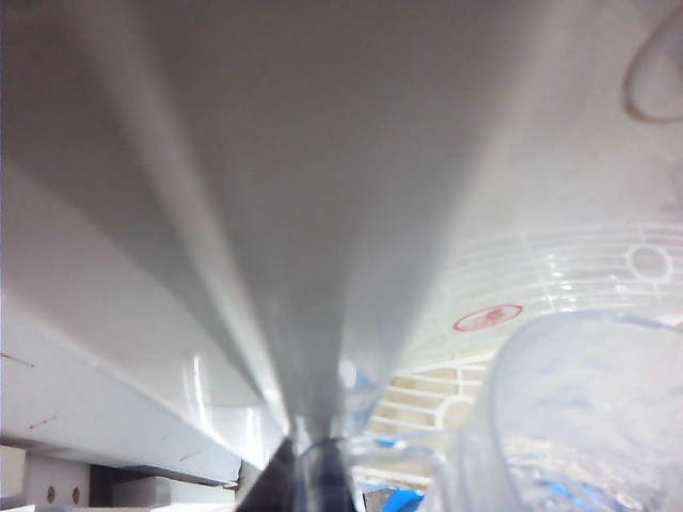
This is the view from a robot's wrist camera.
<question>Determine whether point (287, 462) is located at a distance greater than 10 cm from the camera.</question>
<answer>No.</answer>
